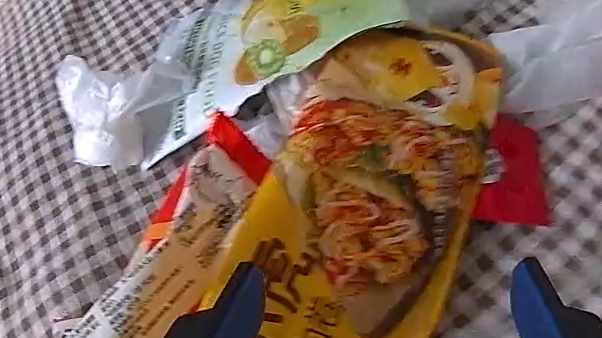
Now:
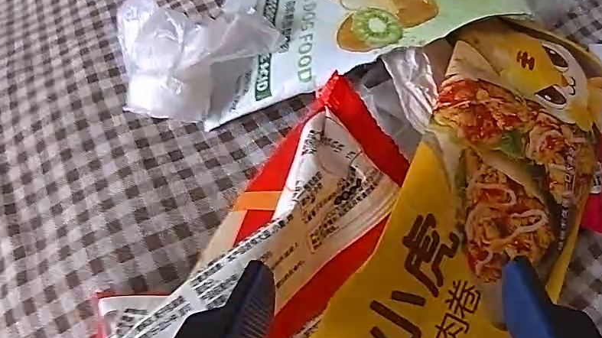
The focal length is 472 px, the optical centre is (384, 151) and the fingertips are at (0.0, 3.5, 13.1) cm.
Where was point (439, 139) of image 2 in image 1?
[285, 166]
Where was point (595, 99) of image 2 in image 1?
[483, 93]
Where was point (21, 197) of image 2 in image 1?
[3, 246]
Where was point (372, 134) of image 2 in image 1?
[255, 159]
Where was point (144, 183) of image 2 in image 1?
[93, 224]
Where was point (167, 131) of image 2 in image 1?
[112, 176]
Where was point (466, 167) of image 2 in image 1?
[314, 189]
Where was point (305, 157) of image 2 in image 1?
[186, 190]
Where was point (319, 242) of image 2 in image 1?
[207, 262]
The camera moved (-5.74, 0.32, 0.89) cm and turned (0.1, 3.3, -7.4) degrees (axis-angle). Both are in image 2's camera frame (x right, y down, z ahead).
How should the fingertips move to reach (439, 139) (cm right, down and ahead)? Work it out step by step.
Match in image 1: (285, 166)
Lens distortion: small
Corrected for the turn = (285, 166) rotated by (-0.1, -3.3, 7.4) degrees = (255, 152)
Shift in x = 255 - 439 = -184 px
Pixels from centre = 255 - 384 = -129 px
Depth = (focal length * move right - pixels from centre * move ahead) / shift = (472 * (-5.74) - (-129) * 0.89) / (-184) = (-2709.28 - (-114.81)) / (-184) = -2594.47 / (-184) = 14.1 cm
Right of the camera = (x - centre x) * depth / focal length = (439 - 384) * 14.1 / 472 = 1.6 cm
Down from the camera = (y - centre y) * depth / focal length = (139 - 151) * 14.1 / 472 = -0.4 cm
From the fingertips = (right, down, depth) - fingertips = (1.6, -0.4, 14.1) - (0.0, 3.5, 13.1) = (1.6, -3.9, 1.0) cm
If I closed now, would that point be between the fingertips? no
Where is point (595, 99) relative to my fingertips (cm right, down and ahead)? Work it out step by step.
Match in image 1: (483, 93)
Lens distortion: too large to triangulate
Estimated depth: about 19.5 cm
Right of the camera: about 9.4 cm
Down from the camera: about -2.3 cm
From the fingertips = (right, down, depth) - fingertips = (9.4, -2.3, 19.5) - (0.0, 3.5, 13.1) = (9.4, -5.8, 6.4) cm
If I closed now, would that point be between the fingertips? no
